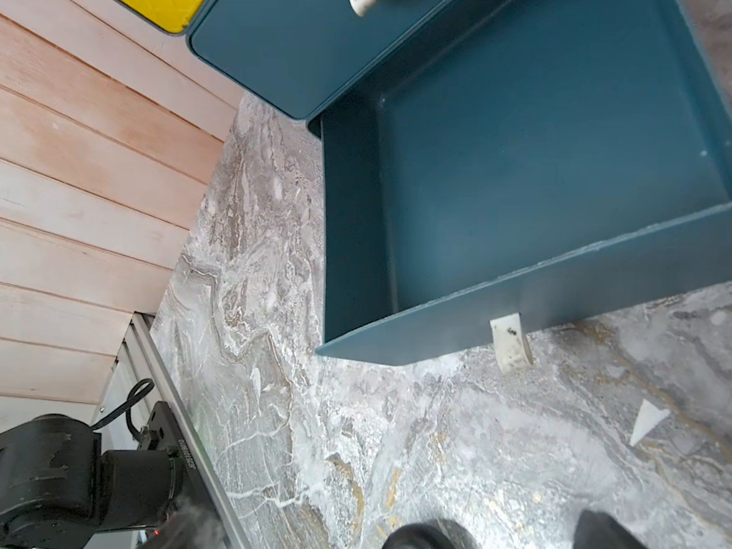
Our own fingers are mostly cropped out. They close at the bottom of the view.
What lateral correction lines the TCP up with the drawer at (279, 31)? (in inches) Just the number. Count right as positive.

-2.3

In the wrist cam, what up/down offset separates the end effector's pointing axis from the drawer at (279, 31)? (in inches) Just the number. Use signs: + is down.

-4.1

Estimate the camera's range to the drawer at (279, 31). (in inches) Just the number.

8.1

